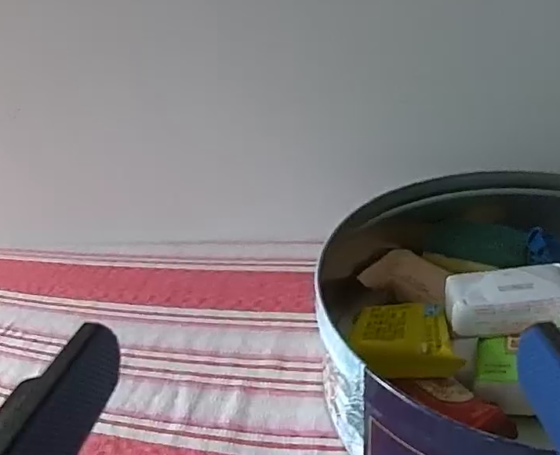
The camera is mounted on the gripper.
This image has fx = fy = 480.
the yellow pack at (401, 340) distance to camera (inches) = 9
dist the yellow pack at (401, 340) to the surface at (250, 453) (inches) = 4
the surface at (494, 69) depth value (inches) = 14
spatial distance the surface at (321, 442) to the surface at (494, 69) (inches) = 12
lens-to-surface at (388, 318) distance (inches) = 10
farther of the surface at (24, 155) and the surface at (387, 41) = surface at (24, 155)
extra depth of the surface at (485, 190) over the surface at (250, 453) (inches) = 4
